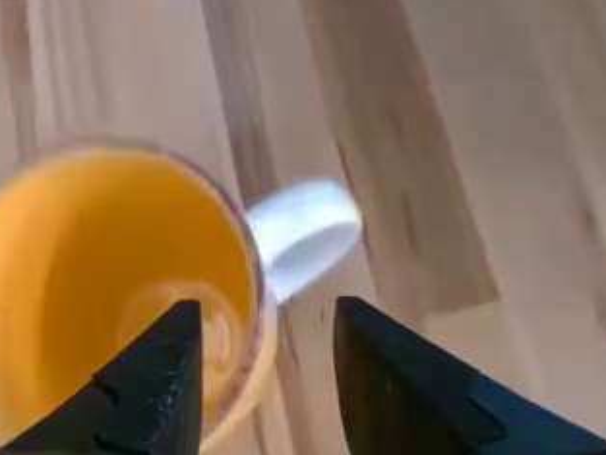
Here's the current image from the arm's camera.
Of the point at (303, 186) and the point at (244, 204), the one with the larger depth is the point at (244, 204).
